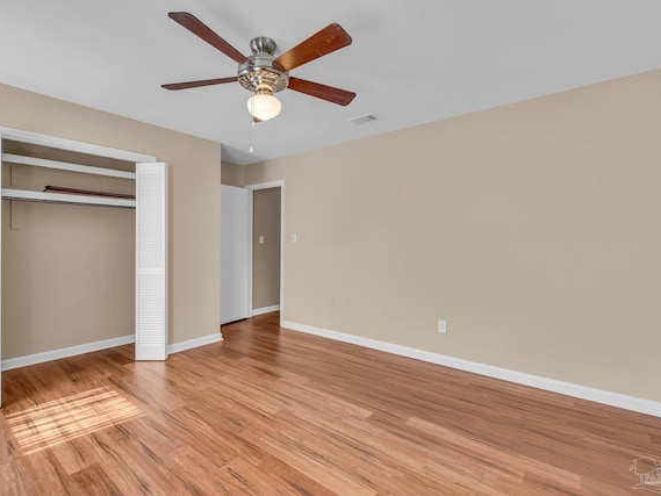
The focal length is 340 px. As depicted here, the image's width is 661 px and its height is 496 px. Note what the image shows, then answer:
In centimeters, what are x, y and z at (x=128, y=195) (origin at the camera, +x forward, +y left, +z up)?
(382, 232, 60)

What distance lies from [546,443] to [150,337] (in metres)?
3.59

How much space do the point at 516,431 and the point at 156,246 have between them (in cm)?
359

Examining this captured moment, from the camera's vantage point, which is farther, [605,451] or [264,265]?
[264,265]

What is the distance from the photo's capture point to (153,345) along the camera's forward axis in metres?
3.55

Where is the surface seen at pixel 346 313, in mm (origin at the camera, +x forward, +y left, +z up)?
(4291, -202, -825)

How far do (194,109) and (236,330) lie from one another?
9.68 feet

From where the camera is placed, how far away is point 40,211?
11.0 ft

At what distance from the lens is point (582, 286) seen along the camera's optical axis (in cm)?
279

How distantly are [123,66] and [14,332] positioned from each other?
9.06ft

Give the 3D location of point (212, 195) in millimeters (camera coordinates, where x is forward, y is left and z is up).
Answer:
(4220, 1497, 659)

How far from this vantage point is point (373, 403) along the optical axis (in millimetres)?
2681

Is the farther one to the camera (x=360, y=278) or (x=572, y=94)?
(x=360, y=278)

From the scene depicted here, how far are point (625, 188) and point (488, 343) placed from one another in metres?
1.67

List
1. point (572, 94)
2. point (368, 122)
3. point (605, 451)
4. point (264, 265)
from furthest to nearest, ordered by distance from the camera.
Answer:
1. point (264, 265)
2. point (368, 122)
3. point (572, 94)
4. point (605, 451)

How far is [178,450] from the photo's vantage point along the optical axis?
204 cm

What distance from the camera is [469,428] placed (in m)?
2.35

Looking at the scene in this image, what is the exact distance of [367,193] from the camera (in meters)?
4.09

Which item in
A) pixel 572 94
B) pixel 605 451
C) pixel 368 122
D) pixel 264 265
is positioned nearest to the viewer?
pixel 605 451

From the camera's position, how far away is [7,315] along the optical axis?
316 cm

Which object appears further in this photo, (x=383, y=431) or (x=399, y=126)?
(x=399, y=126)

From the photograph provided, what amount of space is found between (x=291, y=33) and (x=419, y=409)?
2.77 metres

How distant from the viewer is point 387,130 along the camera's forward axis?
3.86 metres
